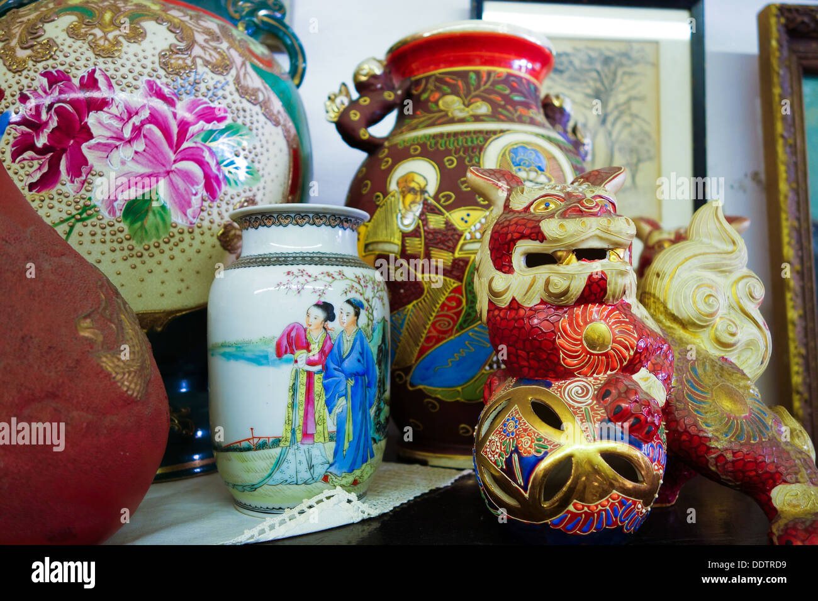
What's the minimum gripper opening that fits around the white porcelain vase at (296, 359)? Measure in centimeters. 11.9 centimeters.
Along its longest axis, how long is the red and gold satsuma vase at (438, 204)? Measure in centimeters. 36.2 centimeters.
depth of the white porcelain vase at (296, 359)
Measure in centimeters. 59.8 centimeters.
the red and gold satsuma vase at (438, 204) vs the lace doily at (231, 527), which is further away The red and gold satsuma vase.
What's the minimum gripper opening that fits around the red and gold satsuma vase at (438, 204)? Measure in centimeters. 18.3 centimeters.
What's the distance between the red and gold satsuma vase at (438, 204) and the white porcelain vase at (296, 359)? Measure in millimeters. 193 millimeters.
